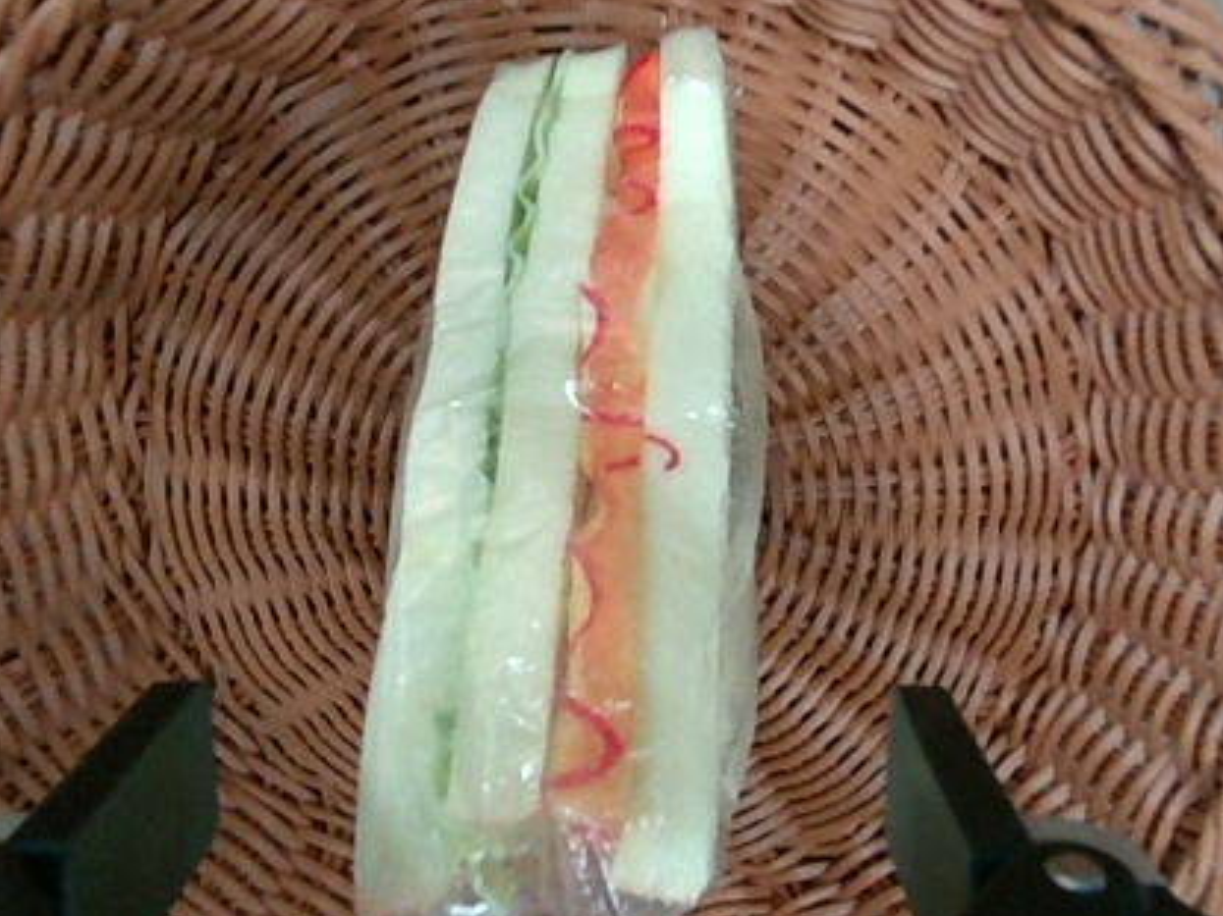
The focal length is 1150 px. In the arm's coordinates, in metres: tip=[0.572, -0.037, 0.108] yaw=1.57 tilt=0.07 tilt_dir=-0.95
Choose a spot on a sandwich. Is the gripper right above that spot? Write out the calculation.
Sandwich: at (570, 531)
Where the gripper would land: (559, 702)
Gap right in the picture: about 0.002 m
Gap up in the picture: about 0.023 m
Picture right, in the arm's axes = (cos(yaw), sin(yaw)) = (cos(1.57), sin(1.57)) = (0.001, 1.000)
Picture up, in the arm's axes = (-sin(yaw), cos(yaw)) = (-1.000, 0.001)
Move = gap right * picture right + gap up * picture up = 0.002 * (0.001, 1.000) + 0.023 * (-1.000, 0.001) = (-0.023, 0.002) m
Target = tip + move = (0.572, -0.037) + (-0.023, 0.002) = (0.549, -0.035) m
Length of the move = sqrt((-0.023)^2 + 0.002^2) = 0.023 m
Lined up (within 0.02 m)? 0.023 >= 0.02, so no
